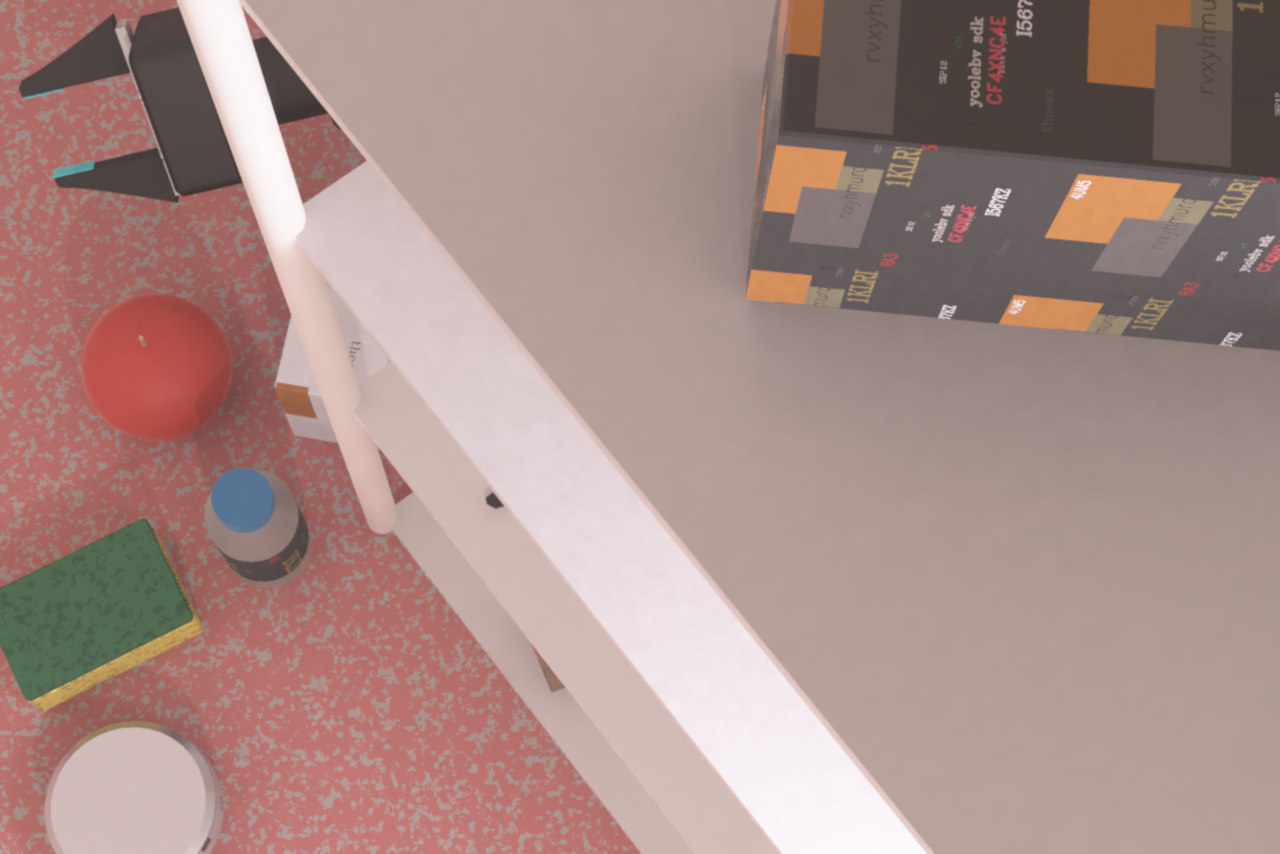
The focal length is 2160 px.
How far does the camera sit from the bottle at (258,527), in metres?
1.067 metres

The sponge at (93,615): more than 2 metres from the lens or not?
no

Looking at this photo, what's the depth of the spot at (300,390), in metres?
1.095 metres

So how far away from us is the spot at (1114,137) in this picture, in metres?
0.457 metres

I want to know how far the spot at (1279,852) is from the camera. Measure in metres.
0.510 metres

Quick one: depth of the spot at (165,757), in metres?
1.084 metres

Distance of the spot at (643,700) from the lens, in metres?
0.924 metres

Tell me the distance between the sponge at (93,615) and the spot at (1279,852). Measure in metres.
0.734 metres

